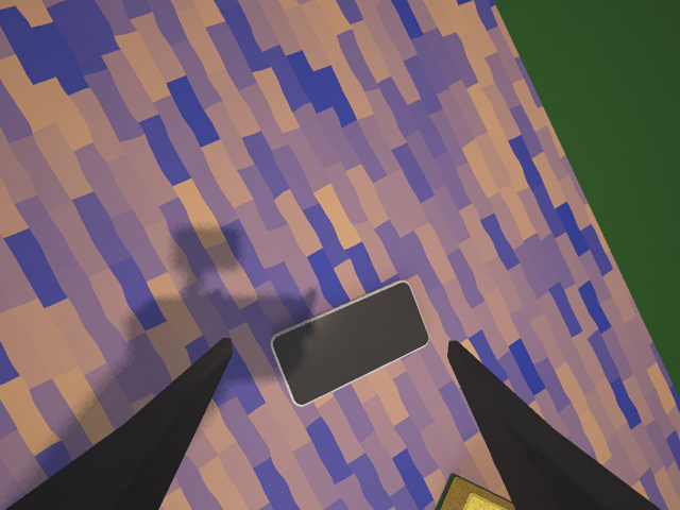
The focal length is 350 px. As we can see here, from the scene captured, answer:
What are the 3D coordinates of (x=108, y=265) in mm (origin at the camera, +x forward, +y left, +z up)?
(307, 201, -9)

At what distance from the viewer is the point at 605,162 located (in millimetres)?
1521

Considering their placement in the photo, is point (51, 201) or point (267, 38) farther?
point (267, 38)

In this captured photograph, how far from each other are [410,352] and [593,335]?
240mm

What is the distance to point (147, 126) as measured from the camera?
319 millimetres

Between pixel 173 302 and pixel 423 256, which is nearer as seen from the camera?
pixel 173 302

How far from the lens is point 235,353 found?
0.327 meters

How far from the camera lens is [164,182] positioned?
32.0 cm

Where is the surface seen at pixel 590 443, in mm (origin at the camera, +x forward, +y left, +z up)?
(413, -294, -221)

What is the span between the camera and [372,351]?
349 millimetres

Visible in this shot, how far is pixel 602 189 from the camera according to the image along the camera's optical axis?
1.511 metres

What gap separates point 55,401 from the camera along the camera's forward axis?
0.960 feet

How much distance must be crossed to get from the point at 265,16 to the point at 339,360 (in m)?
0.347

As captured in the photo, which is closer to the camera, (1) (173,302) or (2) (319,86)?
(1) (173,302)

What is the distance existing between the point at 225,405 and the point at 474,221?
0.317m

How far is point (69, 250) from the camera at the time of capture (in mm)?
300

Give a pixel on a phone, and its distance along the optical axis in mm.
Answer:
(349, 342), 344 mm

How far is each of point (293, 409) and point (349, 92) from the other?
322 millimetres
